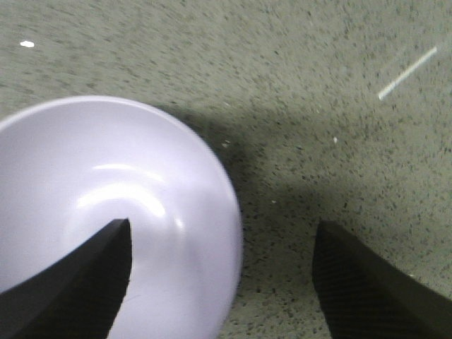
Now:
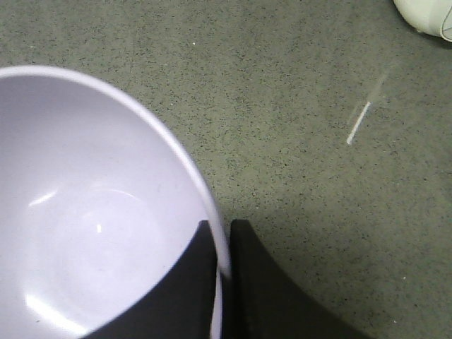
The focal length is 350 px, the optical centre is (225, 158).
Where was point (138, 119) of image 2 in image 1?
moved
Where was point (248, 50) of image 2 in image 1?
out of view
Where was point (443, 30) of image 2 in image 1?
out of view
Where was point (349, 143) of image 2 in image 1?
out of view
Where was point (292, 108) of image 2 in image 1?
[366, 110]
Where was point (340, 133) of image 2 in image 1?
out of view
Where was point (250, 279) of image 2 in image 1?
on the gripper
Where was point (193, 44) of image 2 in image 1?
out of view
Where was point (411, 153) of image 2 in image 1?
out of view
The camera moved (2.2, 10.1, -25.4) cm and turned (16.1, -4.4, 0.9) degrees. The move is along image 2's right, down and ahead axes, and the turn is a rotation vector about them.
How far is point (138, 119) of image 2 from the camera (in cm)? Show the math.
Same point in image 1: it moved, so can't triangulate
Estimated depth ~ 13.8 cm
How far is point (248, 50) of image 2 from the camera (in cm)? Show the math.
Same point in image 1: out of view, so can't triangulate
Estimated depth ~ 53.6 cm
